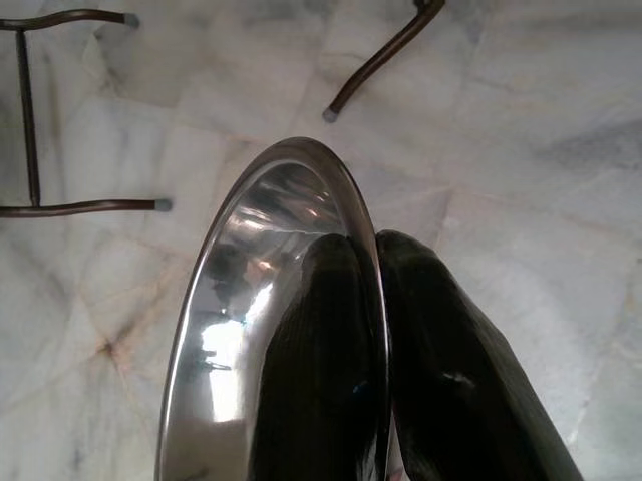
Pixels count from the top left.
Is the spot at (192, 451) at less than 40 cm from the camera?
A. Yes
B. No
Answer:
A. Yes
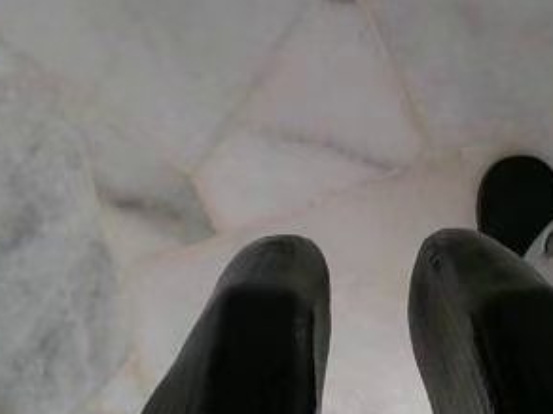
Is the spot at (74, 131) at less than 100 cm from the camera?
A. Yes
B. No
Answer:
A. Yes
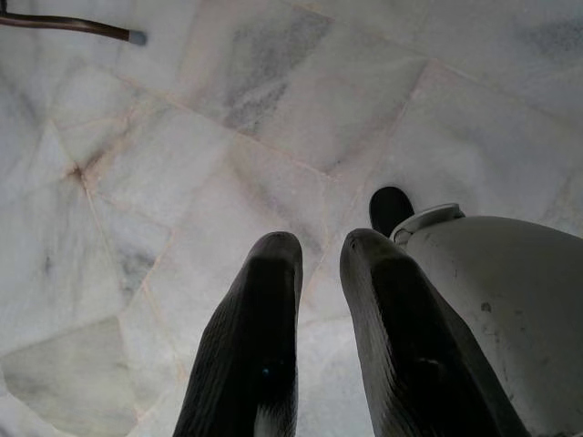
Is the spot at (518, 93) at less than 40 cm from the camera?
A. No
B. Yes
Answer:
A. No
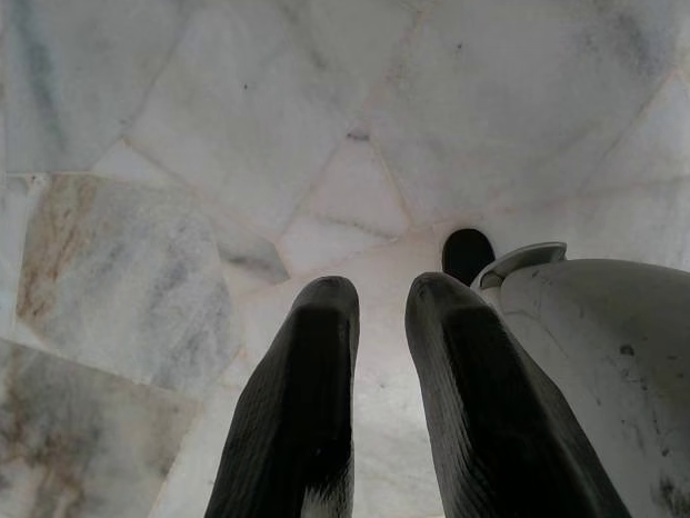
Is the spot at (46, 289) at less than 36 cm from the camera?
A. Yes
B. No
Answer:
B. No
